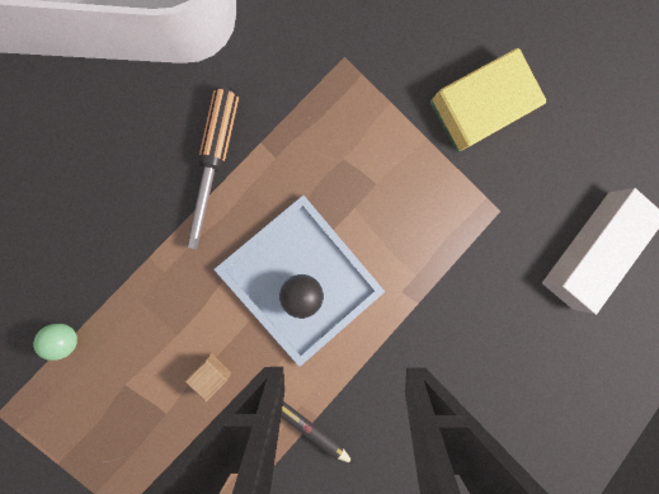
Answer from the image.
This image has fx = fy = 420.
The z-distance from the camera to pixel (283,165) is 0.40 metres.
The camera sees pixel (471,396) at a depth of 0.42 metres.
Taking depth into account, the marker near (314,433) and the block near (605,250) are 0.32 metres apart.
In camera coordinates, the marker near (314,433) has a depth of 0.39 metres.
